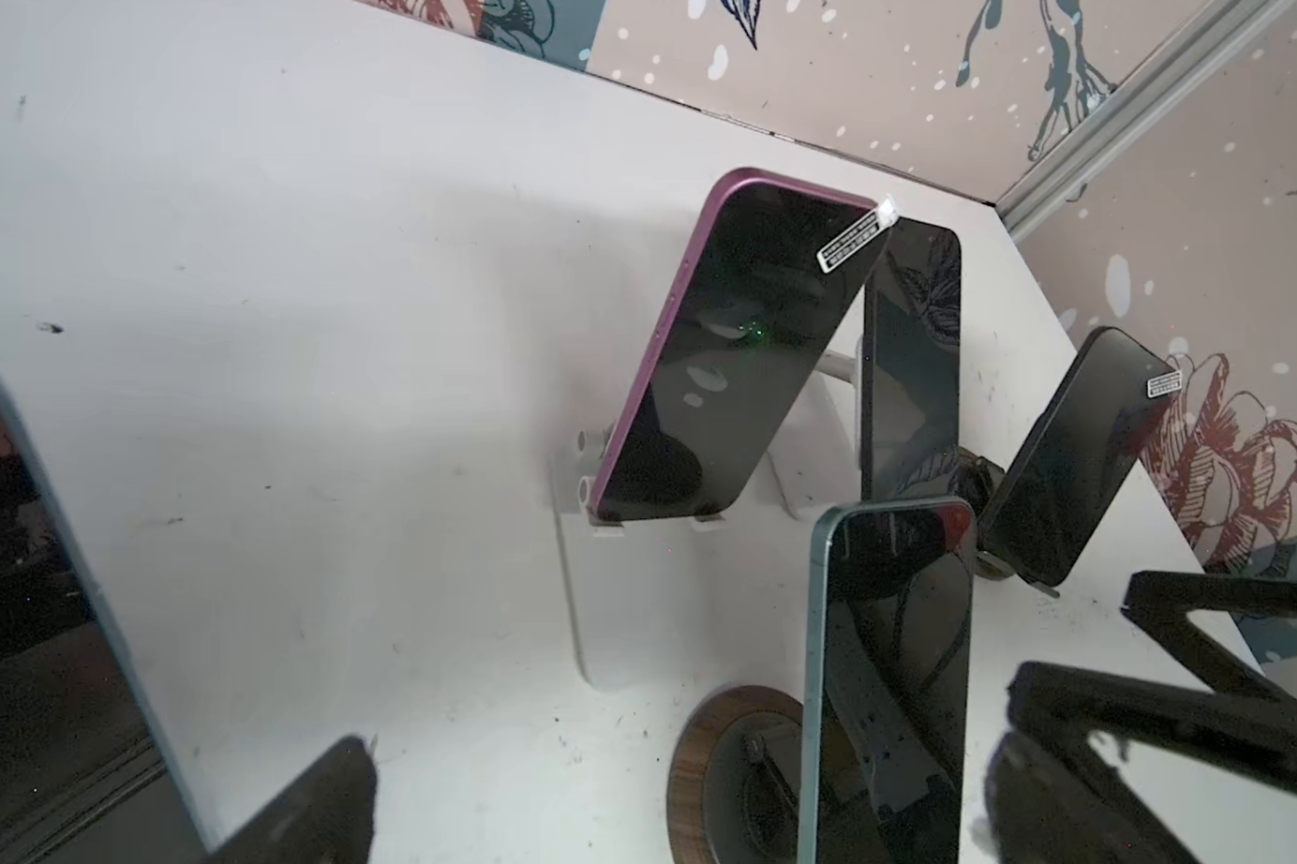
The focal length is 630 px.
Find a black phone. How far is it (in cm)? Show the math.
Position in the image: (1095, 424)
Endpoints: (1010, 567), (1143, 347)
Apparent size = √((1143 - 1010)² + (567 - 347)²) = 257 px
Actual size ≈ 14.7 cm
Distance from the camera = focal length × actual size / apparent size = 630 × 14.7 / 257 = 36.0 cm
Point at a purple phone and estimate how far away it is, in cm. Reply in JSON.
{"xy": [783, 248], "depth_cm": 20.3}
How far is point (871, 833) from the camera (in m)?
0.207
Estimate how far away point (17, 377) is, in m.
0.228
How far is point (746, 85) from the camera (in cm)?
58.3
